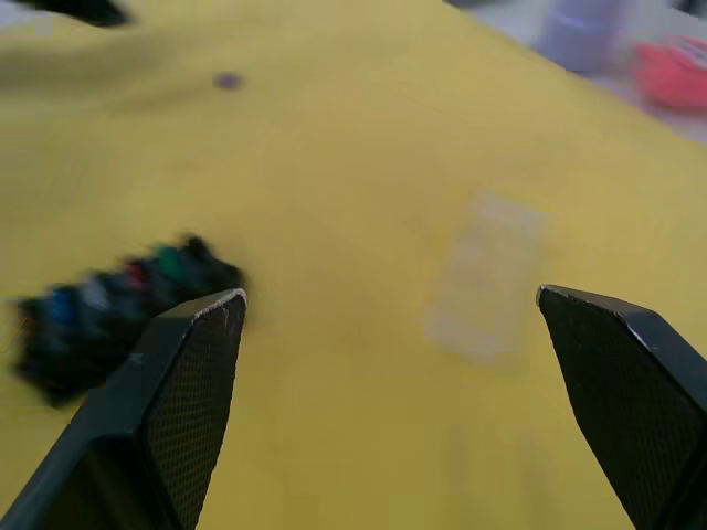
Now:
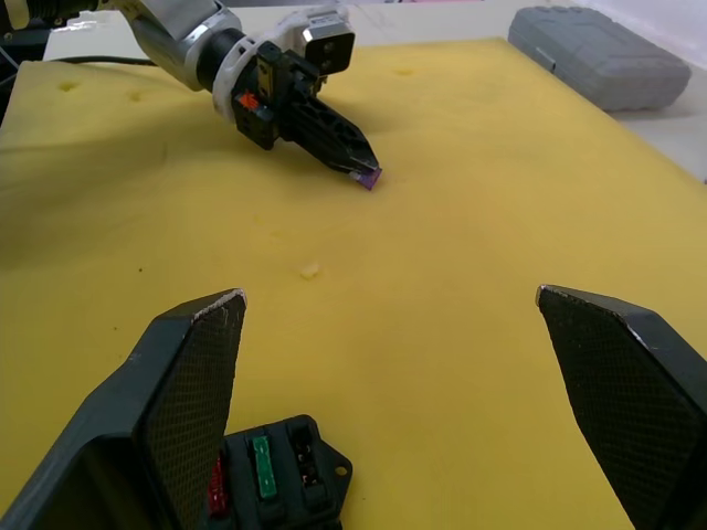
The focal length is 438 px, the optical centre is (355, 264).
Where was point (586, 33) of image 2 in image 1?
out of view
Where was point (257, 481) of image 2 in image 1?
moved
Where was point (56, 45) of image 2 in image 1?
out of view
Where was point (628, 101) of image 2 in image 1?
out of view
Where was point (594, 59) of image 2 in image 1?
out of view
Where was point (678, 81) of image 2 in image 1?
out of view
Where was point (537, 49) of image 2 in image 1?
out of view
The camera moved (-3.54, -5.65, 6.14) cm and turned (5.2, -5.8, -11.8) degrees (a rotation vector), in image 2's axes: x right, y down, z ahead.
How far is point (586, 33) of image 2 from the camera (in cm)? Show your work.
Match in image 1: out of view, so can't triangulate
Depth ≈ 52.3 cm
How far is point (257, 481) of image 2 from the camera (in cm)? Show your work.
Match in image 1: it moved, so can't triangulate
Depth ≈ 14.6 cm
